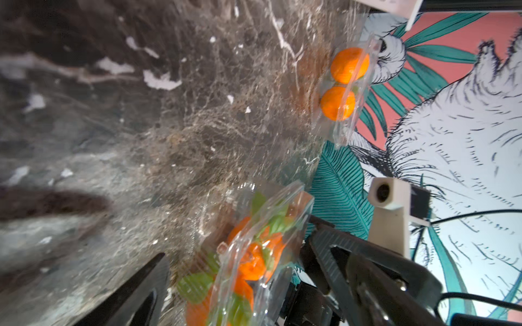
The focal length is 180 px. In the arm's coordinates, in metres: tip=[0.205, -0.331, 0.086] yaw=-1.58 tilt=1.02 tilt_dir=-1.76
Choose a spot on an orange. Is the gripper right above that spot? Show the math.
Orange: at (330, 100)
Going straight down, the gripper lands at: (169, 203)
Gap right in the picture ≈ 0.320 m
Gap up in the picture ≈ -0.020 m, ignoring height (the point only appears above the landing spot because of the viewpoint)
Picture right, in the arm's axes = (cos(yaw), sin(yaw)) = (cos(-1.58), sin(-1.58)) = (-0.009, -1.000)
Picture up, in the arm's axes = (-sin(yaw), cos(yaw)) = (1.000, -0.009)
Move = gap right * picture right + gap up * picture up = 0.320 * (-0.009, -1.000) + (-0.020) * (1.000, -0.009) = (-0.023, -0.320) m
Target = tip + move = (0.205, -0.331) + (-0.023, -0.320) = (0.182, -0.651) m
Length of the move = sqrt((-0.023)^2 + (-0.320)^2) = 0.321 m
Lined up (within 0.02 m)? 0.321 >= 0.02, so no
